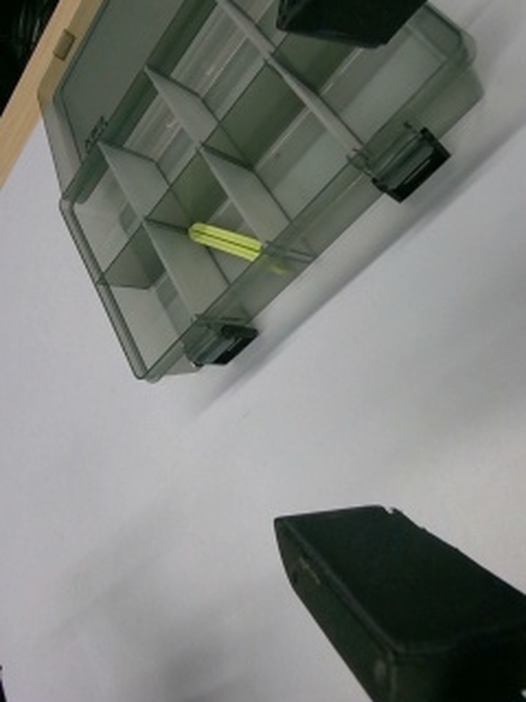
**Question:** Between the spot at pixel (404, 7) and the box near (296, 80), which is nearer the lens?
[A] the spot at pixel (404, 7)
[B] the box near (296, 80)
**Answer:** A

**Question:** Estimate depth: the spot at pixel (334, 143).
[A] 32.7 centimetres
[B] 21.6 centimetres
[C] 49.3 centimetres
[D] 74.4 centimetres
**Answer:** B

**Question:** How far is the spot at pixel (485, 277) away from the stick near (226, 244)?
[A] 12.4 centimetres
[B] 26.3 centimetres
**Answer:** A

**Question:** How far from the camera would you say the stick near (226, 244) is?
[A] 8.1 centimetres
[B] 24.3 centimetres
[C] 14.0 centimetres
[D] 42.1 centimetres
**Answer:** B

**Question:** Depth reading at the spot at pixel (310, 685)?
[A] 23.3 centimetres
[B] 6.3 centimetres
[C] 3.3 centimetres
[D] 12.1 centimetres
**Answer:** A

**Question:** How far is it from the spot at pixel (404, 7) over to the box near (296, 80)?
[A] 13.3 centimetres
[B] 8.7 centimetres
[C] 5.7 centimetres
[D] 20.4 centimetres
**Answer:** A

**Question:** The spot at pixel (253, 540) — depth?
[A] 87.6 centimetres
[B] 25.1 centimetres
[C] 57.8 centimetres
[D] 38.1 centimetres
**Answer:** B

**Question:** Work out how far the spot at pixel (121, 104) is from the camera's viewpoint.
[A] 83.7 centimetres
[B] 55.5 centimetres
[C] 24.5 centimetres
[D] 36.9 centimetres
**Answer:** C

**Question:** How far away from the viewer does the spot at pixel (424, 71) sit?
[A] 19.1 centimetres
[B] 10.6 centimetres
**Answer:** A

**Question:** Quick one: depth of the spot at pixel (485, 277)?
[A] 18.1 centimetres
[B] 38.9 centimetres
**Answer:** A

